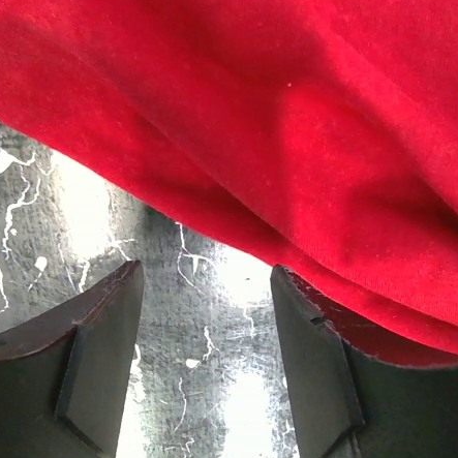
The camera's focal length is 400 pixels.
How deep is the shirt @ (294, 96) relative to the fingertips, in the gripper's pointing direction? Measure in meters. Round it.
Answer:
About 0.06 m, forward only.
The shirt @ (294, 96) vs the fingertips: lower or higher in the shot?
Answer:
The shirt @ (294, 96) is higher in the shot.
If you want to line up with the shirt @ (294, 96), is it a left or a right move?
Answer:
Looks like right.
